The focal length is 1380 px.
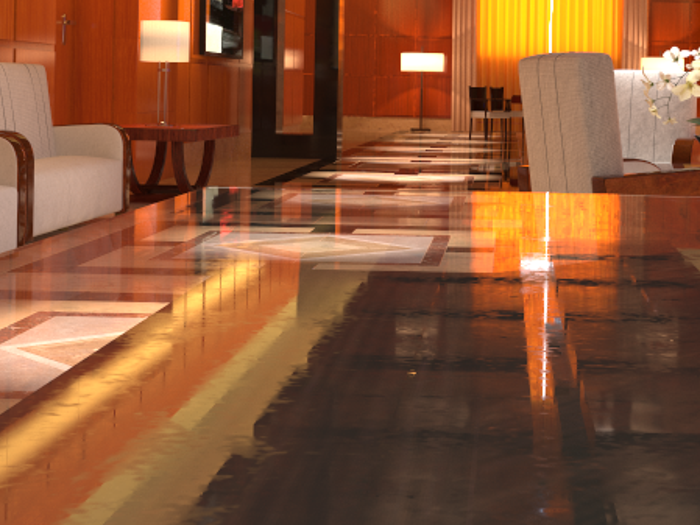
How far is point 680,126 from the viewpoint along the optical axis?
753 cm

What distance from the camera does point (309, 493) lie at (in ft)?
1.07

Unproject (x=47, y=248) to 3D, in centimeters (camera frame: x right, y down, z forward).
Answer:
(-17, -1, 79)

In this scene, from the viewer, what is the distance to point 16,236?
649 cm

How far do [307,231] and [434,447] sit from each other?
0.53 metres

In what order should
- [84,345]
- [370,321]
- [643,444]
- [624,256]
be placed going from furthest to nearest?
[624,256] → [370,321] → [84,345] → [643,444]

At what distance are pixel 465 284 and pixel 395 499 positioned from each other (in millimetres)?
345

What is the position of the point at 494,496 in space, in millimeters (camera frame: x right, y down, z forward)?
(33, 53, 321)

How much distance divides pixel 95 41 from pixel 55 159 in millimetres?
3521

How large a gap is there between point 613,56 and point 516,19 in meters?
2.05

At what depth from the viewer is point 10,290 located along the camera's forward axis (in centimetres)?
63

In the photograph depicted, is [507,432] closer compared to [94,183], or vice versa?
[507,432]

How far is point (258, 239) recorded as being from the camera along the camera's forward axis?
84 cm

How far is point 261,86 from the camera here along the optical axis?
16.0m

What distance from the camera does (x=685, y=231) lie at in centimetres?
91

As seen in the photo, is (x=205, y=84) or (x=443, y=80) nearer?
(x=205, y=84)

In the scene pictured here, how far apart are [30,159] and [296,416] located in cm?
676

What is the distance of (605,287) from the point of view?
2.13ft

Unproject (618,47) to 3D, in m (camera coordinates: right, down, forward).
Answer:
(5.27, -4.21, 26.68)

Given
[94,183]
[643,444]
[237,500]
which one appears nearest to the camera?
[237,500]

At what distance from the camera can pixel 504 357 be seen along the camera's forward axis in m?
0.48

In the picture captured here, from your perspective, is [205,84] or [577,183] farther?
[205,84]

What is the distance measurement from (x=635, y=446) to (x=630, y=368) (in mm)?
102
